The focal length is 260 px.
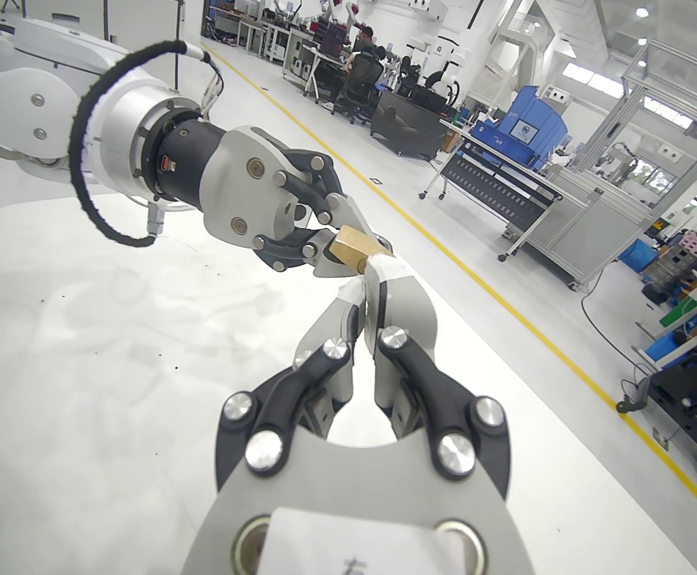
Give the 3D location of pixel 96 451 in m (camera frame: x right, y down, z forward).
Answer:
(-0.222, 0.153, 0.196)

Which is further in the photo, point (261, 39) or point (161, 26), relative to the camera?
point (261, 39)

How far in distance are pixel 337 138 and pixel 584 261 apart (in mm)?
2962

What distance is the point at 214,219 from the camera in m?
0.163

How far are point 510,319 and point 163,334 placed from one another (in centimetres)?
193.9

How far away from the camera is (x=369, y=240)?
0.530ft

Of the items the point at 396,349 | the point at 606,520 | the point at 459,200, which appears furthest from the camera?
the point at 459,200

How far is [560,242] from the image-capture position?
2.403 m

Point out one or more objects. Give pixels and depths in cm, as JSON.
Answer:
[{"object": "padlock", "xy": [352, 245], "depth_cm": 15.1}]

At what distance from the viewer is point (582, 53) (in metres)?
4.378

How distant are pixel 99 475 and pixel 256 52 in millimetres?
6497

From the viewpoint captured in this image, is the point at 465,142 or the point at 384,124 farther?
the point at 384,124

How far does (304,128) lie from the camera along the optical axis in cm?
313.1

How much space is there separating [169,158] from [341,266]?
0.122m

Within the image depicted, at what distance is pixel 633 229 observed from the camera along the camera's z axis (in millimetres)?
2001

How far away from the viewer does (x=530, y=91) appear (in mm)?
3692

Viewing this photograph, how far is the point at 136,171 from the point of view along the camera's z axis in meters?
0.148

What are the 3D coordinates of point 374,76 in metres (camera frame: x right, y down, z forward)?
(0.318, -2.979, 3.846)
